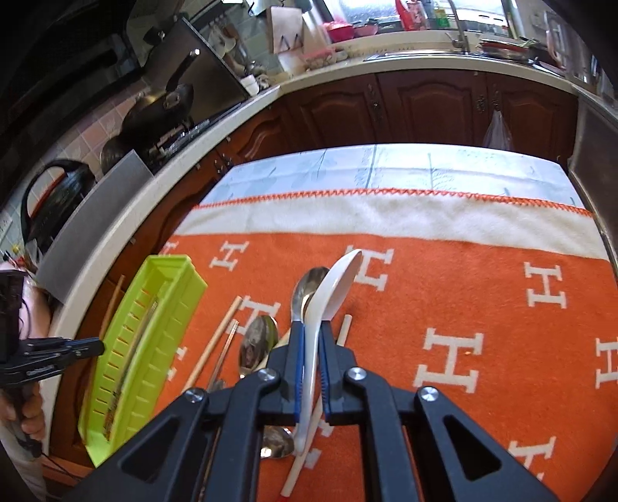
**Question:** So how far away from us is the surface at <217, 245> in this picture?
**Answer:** Roughly 31.1 cm from the viewpoint.

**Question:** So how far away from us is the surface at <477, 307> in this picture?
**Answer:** Roughly 14.5 cm from the viewpoint.

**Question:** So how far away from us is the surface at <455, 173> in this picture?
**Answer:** Roughly 24.1 cm from the viewpoint.

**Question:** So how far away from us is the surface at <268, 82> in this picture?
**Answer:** Roughly 76.4 cm from the viewpoint.

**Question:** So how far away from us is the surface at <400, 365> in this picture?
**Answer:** Roughly 14.5 cm from the viewpoint.

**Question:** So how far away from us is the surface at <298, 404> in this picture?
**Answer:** Roughly 7.0 cm from the viewpoint.

